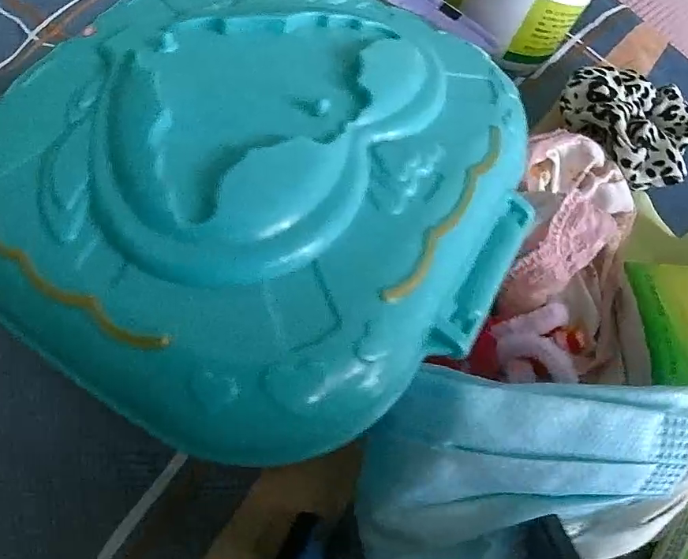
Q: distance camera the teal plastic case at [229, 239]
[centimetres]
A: Close to 5.0 cm.
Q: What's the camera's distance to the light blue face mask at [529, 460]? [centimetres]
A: Somewhere near 8.3 cm.
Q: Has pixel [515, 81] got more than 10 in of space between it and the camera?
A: no
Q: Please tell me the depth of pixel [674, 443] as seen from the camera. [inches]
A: Roughly 3.3 in from the viewpoint.
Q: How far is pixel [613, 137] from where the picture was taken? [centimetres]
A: 13.8 cm or so.
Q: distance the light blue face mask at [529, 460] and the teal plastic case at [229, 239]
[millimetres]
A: 69 mm or so.
